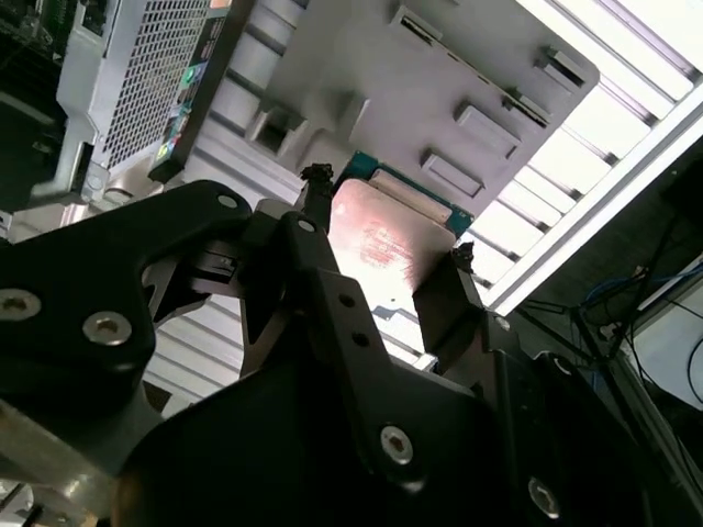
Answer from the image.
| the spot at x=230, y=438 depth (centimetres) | 6.0 |
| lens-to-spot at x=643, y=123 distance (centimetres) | 35.3 |
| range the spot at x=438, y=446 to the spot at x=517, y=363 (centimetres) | 3.6 |
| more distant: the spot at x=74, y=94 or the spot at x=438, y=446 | spot at x=74, y=94 |
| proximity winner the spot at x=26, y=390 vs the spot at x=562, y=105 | spot at x=26, y=390 |
